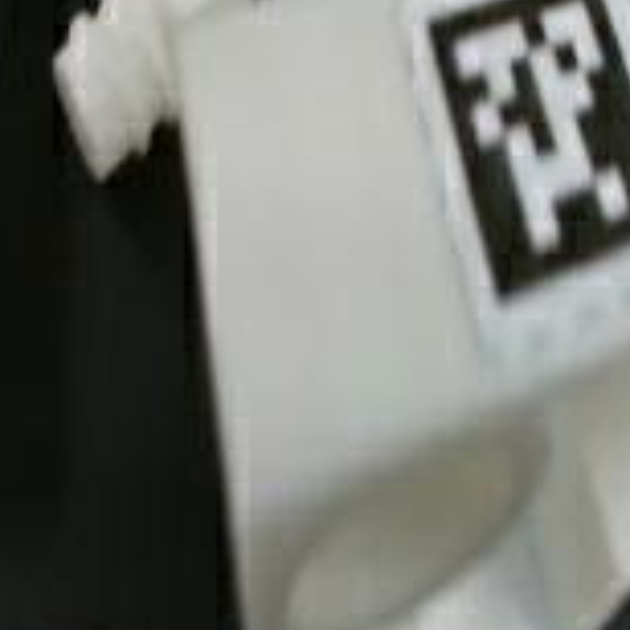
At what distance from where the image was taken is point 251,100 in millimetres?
64

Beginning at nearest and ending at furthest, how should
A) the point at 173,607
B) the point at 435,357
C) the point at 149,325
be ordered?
the point at 435,357
the point at 173,607
the point at 149,325

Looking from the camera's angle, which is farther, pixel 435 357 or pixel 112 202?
pixel 112 202

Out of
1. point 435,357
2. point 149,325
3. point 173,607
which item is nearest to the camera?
point 435,357

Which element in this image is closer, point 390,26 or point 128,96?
point 390,26

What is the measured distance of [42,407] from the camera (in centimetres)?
16.4

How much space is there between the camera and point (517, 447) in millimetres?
62

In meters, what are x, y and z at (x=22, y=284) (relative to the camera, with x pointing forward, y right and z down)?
(0.174, -0.076, -0.004)

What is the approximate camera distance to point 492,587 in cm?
14.7

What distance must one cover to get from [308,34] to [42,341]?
12.5cm

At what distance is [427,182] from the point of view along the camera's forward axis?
0.062m

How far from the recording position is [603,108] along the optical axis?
6.5 cm

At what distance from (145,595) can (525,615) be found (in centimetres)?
8.7

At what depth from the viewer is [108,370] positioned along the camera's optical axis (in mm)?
167

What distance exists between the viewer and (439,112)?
0.212ft

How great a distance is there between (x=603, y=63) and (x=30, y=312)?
148 mm

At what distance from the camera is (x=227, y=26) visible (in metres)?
0.066

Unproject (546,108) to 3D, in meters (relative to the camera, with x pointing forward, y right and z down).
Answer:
(0.065, 0.024, -0.012)

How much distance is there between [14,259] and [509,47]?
148 millimetres

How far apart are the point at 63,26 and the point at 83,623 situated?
0.105 m

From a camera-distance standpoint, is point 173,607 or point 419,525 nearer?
point 419,525

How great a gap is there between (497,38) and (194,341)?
116 mm

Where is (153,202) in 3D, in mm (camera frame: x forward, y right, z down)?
(183, -45, -17)
